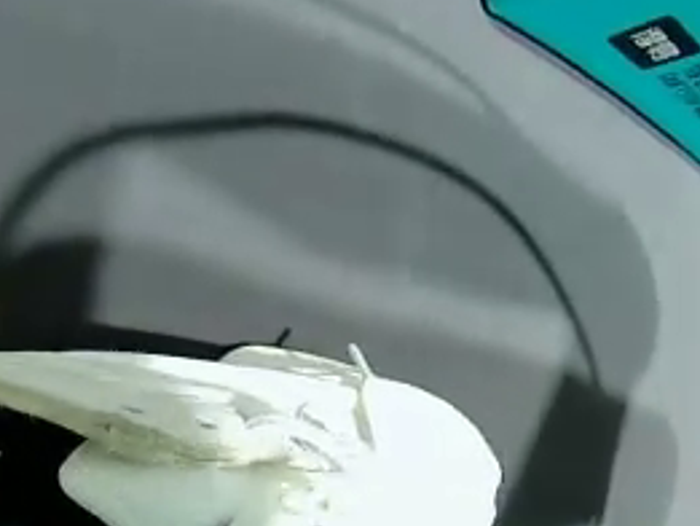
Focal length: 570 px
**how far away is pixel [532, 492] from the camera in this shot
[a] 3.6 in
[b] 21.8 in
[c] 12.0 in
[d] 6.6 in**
c

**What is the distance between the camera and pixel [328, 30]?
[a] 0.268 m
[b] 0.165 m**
a

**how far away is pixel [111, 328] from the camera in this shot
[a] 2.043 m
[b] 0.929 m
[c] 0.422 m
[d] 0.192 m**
d

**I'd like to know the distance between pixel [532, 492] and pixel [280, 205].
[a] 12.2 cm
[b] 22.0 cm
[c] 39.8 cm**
b

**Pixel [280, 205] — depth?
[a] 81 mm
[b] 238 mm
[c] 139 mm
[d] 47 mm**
b

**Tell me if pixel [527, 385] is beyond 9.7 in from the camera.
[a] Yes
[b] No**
a

